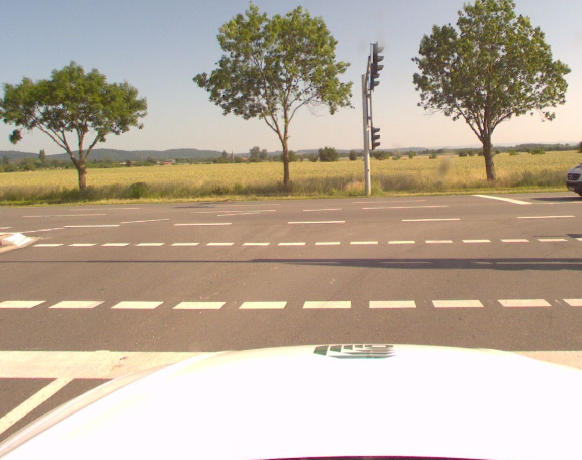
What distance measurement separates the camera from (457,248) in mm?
8102

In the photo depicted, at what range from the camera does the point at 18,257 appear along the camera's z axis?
30.1 feet

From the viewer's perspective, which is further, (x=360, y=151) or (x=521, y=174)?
(x=521, y=174)

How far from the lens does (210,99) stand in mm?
31858

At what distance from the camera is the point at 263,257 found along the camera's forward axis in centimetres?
824

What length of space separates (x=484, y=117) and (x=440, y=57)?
5409mm

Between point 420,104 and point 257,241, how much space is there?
90.6 feet

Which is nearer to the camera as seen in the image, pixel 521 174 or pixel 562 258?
pixel 562 258

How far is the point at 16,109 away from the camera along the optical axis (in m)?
32.8

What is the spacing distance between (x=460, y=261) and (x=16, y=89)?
111 ft

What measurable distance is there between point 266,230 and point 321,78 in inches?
905

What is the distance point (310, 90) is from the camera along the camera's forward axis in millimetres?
31219

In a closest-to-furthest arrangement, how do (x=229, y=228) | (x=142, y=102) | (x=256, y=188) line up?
(x=229, y=228), (x=256, y=188), (x=142, y=102)

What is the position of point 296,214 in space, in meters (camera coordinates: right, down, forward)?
(0.25, -0.51, 15.38)

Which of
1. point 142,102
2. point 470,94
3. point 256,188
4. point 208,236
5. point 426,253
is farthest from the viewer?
point 142,102

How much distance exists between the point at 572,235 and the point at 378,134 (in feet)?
52.6

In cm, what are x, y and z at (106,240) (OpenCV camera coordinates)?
(-375, 15, 1086)

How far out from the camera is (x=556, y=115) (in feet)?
101

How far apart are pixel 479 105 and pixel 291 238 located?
26262 millimetres

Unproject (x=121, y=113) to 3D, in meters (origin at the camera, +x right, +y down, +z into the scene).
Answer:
(-11.63, -8.10, 35.05)

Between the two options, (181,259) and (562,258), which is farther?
(181,259)

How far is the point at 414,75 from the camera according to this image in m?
33.2

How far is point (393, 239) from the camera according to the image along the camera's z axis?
30.6 feet
